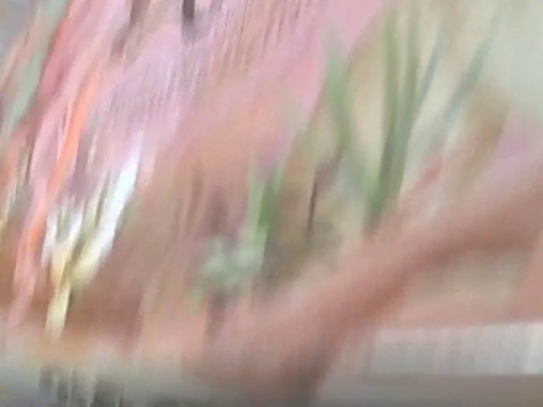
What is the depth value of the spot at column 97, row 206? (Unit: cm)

approximately 12.6 cm

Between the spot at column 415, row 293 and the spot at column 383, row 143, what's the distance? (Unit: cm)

approximately 1.9 cm

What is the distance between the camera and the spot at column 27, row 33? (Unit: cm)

approximately 23.3 cm

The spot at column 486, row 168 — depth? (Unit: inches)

approximately 2.4 in

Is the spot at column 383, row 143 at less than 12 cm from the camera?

yep

